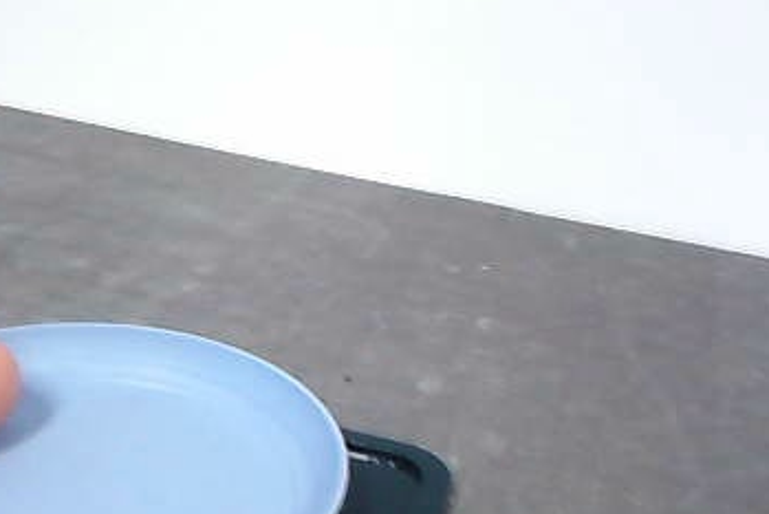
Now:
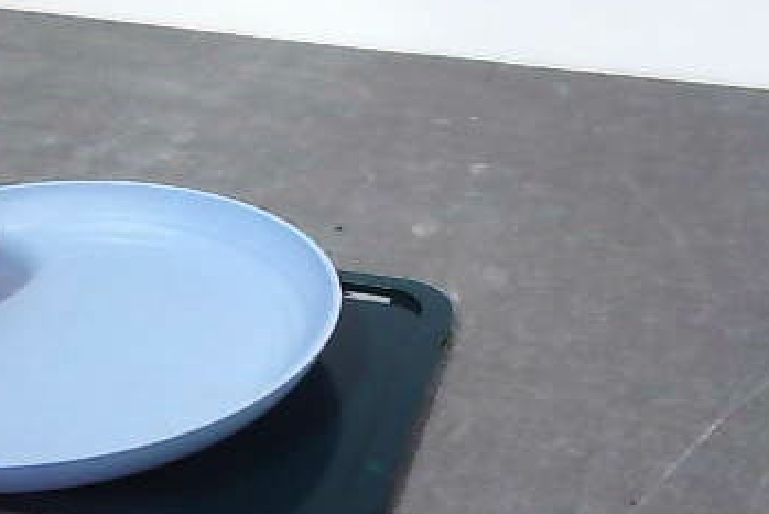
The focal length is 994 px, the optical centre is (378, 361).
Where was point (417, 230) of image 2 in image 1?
[422, 386]
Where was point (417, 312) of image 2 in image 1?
[418, 479]
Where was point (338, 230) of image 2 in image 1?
[347, 381]
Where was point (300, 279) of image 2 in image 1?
[309, 441]
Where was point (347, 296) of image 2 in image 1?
[351, 458]
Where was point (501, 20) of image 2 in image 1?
[515, 170]
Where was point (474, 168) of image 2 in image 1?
[481, 322]
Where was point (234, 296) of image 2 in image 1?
[243, 453]
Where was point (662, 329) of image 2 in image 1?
[649, 513]
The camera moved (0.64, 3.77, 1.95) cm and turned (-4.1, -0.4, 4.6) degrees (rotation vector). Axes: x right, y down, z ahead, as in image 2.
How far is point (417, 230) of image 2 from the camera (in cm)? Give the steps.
Same point in image 1: (422, 386)
Lens distortion: small
Corrected for the turn = (422, 386) rotated by (4.1, 0.4, -4.6) degrees = (428, 311)
Parallax in y = 311 − 230 = 81 px
Pixels from centre = 311 − 361 = -50 px
Depth = (focal length × move down − pixels from centre × move ahead) / parallax = (994 × 3.77 − (-50) × 1.95) / 81 = (3747.38 − (-97.5)) / 81 = 3844.88 / 81 = 47.5 cm
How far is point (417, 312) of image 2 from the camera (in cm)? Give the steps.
Same point in image 1: (418, 479)
Lens distortion: small
Corrected for the turn = (418, 479) rotated by (4.1, 0.4, -4.6) degrees = (431, 404)
Parallax in y = 404 − 312 = 92 px
Pixels from centre = 404 − 361 = 43 px
Depth = (focal length × move down − pixels from centre × move ahead) / parallax = (994 × 3.77 − 43 × 1.95) / 92 = (3747.38 − 83.85) / 92 = 3663.53 / 92 = 39.8 cm
